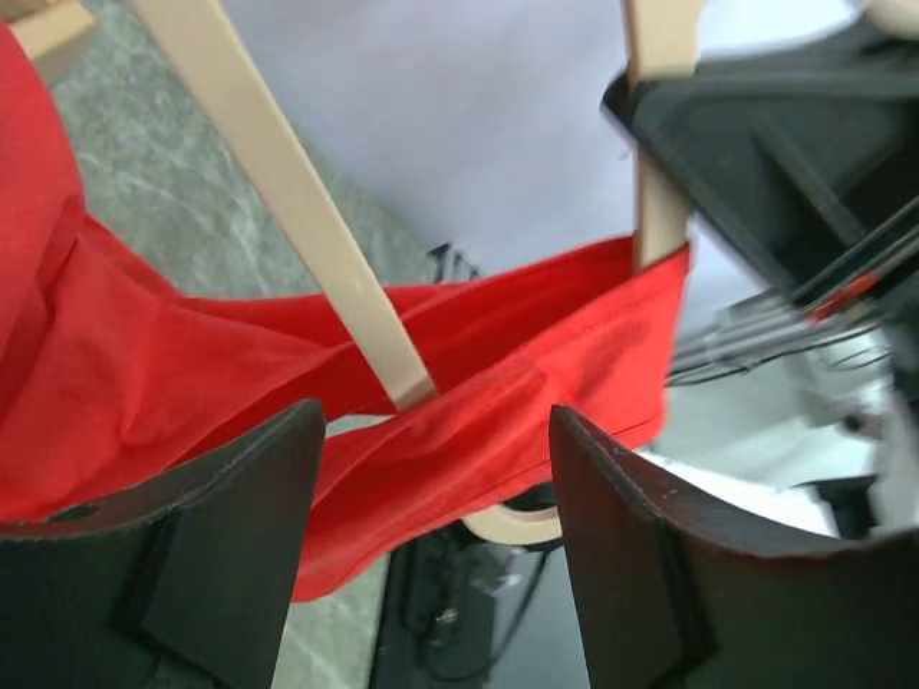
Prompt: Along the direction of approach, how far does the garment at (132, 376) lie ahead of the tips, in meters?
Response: about 0.070 m

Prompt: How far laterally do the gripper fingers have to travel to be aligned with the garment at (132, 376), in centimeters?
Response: 14.5 cm to the left

